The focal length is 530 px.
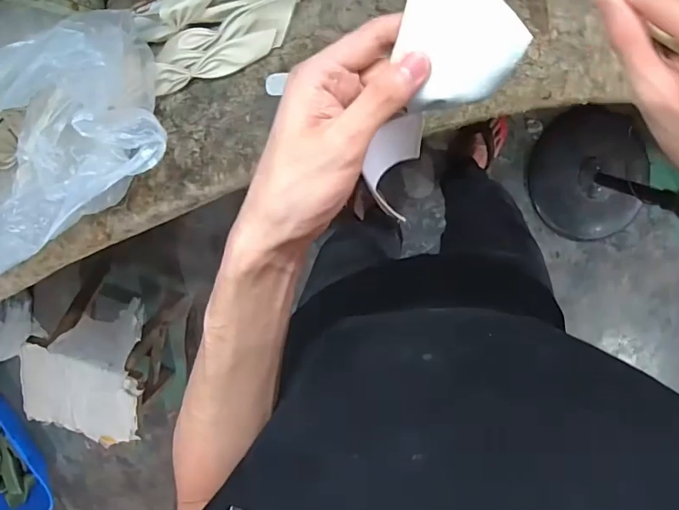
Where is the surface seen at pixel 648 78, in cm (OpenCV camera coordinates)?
(14.9, -9.4, 22.1)

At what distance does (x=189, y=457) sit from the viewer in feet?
1.194

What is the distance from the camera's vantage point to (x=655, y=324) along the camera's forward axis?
5.031ft

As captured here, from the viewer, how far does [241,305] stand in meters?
0.307

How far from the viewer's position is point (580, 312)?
4.884 feet

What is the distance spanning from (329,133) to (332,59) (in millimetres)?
42

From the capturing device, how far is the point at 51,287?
4.845 feet

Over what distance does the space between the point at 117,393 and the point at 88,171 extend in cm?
66.2

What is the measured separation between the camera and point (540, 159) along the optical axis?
4.527 feet

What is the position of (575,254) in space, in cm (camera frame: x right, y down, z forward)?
(69.2, -1.0, 144.6)

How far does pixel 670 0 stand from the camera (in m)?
0.204

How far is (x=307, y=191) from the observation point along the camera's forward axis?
0.265 m

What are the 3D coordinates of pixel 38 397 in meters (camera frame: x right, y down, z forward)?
(-0.738, 0.302, 1.071)

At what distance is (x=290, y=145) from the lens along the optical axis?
10.34 inches
